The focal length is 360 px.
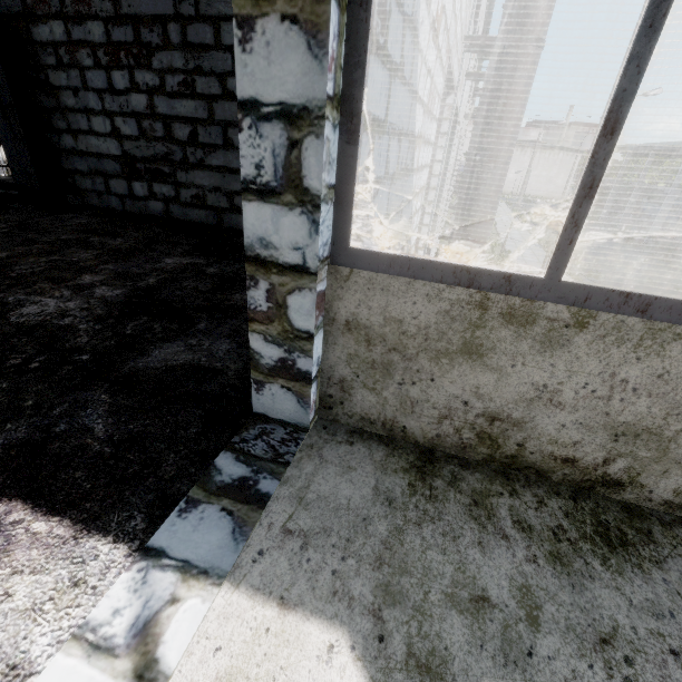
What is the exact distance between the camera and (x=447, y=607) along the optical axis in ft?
3.57

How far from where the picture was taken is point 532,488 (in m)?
1.52

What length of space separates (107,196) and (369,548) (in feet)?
20.5

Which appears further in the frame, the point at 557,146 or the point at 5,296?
the point at 557,146

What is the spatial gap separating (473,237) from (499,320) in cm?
656

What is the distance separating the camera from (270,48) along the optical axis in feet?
3.46

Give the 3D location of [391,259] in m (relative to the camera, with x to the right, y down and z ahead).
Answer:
(0.19, -0.30, 1.34)

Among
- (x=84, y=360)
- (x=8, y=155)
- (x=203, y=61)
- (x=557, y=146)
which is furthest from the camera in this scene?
(x=557, y=146)

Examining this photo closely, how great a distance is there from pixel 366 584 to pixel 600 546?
2.94 ft

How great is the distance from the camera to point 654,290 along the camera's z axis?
20628 millimetres

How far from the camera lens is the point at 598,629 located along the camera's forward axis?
1072mm

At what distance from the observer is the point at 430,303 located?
137 cm

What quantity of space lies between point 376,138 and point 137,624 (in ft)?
6.78

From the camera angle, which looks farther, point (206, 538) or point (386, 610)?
point (206, 538)

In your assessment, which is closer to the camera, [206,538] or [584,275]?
[206,538]

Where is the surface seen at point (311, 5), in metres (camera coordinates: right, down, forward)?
(-0.08, -0.91, 0.98)

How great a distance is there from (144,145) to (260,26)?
4.85m

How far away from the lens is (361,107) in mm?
1150

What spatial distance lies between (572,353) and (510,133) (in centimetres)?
660

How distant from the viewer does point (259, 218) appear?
1.30m

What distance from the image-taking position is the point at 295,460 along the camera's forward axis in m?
1.54

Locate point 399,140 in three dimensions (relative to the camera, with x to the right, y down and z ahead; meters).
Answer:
(0.38, -1.31, 2.37)

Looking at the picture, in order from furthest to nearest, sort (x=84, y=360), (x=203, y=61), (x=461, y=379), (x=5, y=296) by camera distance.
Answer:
(x=203, y=61)
(x=5, y=296)
(x=84, y=360)
(x=461, y=379)
